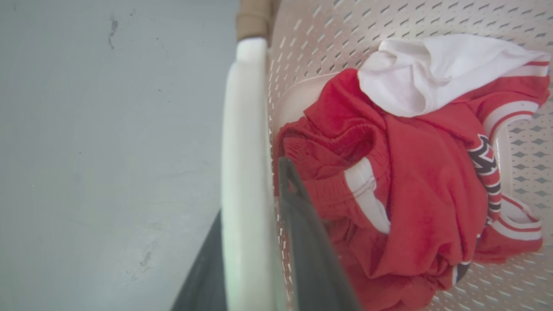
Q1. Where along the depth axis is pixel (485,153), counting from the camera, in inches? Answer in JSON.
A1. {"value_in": 7.1}

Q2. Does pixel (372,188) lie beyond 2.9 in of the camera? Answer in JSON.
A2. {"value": true}

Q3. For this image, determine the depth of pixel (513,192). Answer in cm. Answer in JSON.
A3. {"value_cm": 21.6}

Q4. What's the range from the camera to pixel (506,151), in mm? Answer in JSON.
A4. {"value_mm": 214}

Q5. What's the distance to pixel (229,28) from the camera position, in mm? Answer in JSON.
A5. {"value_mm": 254}

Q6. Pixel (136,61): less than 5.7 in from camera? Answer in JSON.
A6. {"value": false}

